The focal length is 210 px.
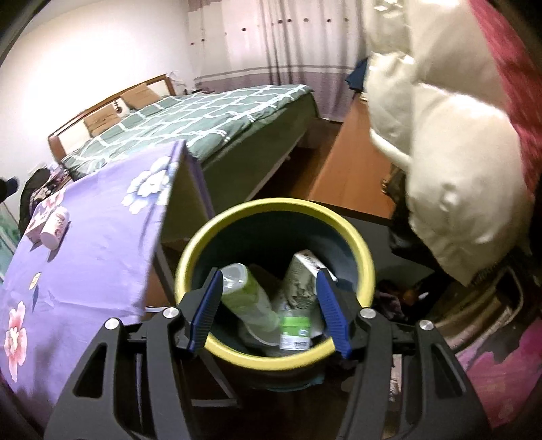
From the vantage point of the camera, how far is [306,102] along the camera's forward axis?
63.31 inches

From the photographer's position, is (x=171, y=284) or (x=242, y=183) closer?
(x=171, y=284)

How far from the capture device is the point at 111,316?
14.4cm

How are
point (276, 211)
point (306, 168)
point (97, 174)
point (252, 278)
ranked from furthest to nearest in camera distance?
point (306, 168), point (97, 174), point (276, 211), point (252, 278)

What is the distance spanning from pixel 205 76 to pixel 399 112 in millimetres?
3569

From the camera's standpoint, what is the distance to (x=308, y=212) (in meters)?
0.30

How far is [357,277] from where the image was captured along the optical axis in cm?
23.0

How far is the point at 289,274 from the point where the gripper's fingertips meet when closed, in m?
0.22

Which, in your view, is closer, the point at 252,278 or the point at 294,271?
the point at 252,278

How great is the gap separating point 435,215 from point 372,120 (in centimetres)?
17.5

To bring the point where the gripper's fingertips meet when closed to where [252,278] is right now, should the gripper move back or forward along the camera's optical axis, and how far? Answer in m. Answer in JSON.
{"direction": "forward", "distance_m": 0.150}

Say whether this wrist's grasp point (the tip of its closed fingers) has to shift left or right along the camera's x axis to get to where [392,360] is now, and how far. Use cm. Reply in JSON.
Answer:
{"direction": "right", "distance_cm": 3.7}

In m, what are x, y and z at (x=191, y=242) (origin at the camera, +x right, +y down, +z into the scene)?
(-0.106, 0.028, 0.270)

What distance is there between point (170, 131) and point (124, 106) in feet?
5.37

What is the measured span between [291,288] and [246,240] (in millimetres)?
110

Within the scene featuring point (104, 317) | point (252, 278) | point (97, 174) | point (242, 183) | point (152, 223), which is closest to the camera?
point (104, 317)

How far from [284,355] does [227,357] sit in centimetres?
17.7

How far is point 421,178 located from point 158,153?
1.398 ft

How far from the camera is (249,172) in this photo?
106.3cm

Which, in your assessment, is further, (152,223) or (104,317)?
(152,223)

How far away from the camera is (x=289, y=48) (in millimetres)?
1994

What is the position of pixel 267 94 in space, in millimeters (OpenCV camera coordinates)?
(-13, -1037, 1478)

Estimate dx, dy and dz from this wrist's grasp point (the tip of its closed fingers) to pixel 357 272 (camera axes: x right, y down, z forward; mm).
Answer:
(106, 26, 101)

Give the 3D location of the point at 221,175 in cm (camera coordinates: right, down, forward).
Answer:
(-20.7, -20.2, 88.6)

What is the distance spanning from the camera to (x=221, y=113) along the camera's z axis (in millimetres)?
1194

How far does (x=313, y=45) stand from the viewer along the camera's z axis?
1.85 meters

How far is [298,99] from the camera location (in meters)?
1.48
